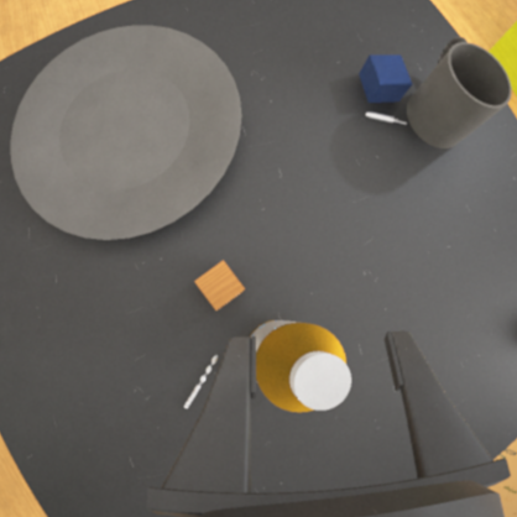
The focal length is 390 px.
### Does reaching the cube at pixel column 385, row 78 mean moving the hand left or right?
Right.

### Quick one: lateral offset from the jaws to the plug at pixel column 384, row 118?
0.123 metres right.

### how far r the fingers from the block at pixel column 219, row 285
0.230 metres.

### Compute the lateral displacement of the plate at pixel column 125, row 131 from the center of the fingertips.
0.163 metres left.

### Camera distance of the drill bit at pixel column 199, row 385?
0.335 metres.

